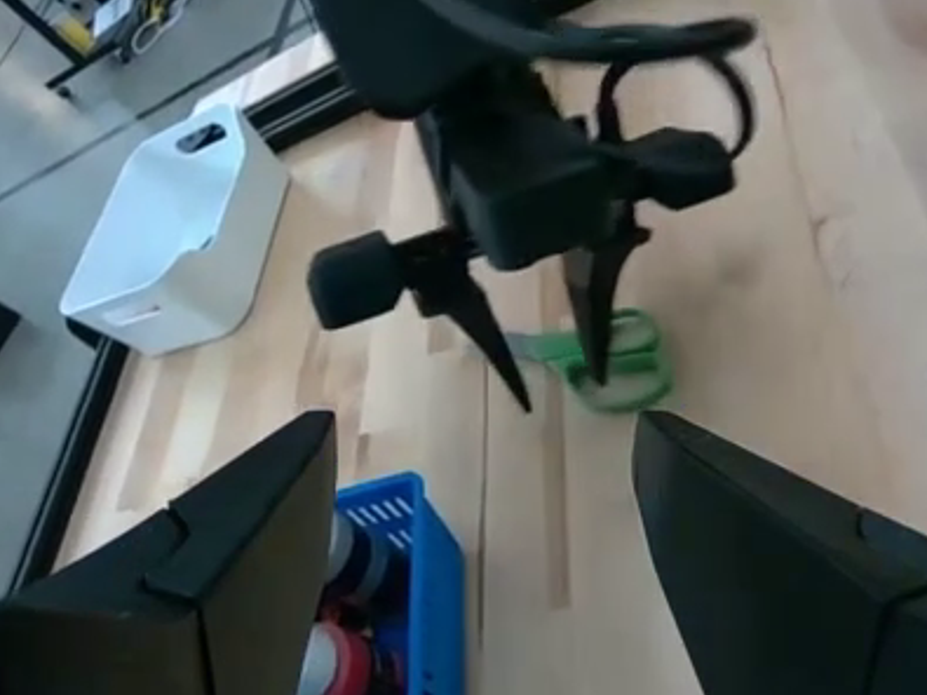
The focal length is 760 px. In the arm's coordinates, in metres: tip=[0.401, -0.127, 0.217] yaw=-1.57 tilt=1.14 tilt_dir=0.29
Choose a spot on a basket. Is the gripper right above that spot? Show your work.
Basket: at (383, 503)
Where the gripper would land: below the image
Offset right in the image ≈ -0.147 m
Offset up in the image ≈ 0.104 m
Image right, in the arm's axes = (cos(yaw), sin(yaw)) = (cos(-1.57), sin(-1.57)) = (0.001, -1.000)
Image up, in the arm's axes = (-sin(yaw), cos(yaw)) = (1.000, 0.001)
Move = offset right × image right + offset up × image up = -0.147 × (0.001, -1.000) + 0.104 × (1.000, 0.001) = (0.104, 0.147) m
Goal = tip + move = (0.401, -0.127) + (0.104, 0.147) = (0.505, 0.020) m
Distance to move = √(0.104² + 0.147²) = 0.180 m
Lined up (within 0.02 m)? 0.180 ≥ 0.02, so no
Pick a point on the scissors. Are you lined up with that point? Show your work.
Scissors: at (639, 381)
Where the gripper would land: below the image
Offset right in the image ≈ -0.028 m
Offset up in the image ≈ 0.154 m
Image right, in the arm's axes = (cos(yaw), sin(yaw)) = (cos(-1.57), sin(-1.57)) = (0.001, -1.000)
Image up, in the arm's axes = (-sin(yaw), cos(yaw)) = (1.000, 0.001)
Move = offset right × image right + offset up × image up = -0.028 × (0.001, -1.000) + 0.154 × (1.000, 0.001) = (0.154, 0.028) m
Goal = tip + move = (0.401, -0.127) + (0.154, 0.028) = (0.555, -0.099) m
Distance to move = √(0.154² + 0.028²) = 0.157 m
Lined up (within 0.02 m)? 0.157 ≥ 0.02, so no
